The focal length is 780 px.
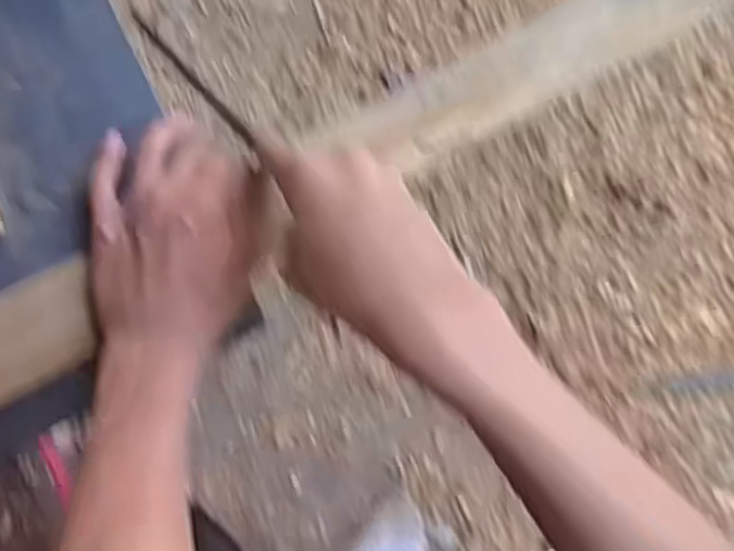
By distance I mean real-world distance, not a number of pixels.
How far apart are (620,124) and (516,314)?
305mm

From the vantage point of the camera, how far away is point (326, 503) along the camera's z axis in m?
1.12

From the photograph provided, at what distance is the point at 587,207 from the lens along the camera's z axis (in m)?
1.19

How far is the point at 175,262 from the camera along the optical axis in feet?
1.21

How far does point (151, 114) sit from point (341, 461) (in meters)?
0.78

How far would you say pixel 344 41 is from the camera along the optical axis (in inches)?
45.87

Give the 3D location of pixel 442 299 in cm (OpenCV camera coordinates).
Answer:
(2.5, 0.7, 30.7)

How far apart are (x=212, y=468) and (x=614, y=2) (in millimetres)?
821

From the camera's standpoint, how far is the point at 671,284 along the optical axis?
1.20 metres

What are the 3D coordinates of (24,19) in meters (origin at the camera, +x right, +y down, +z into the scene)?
(-0.197, -0.147, 0.408)

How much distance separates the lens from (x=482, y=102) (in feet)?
1.47

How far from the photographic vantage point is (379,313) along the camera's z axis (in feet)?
1.02

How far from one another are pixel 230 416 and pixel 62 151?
2.436 feet

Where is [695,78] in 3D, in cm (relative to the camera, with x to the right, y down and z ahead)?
(44.8, -28.8, 121.7)

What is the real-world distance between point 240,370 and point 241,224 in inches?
29.07

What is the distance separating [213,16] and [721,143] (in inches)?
29.14

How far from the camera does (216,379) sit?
108.9 cm

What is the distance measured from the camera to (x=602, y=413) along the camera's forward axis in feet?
3.87
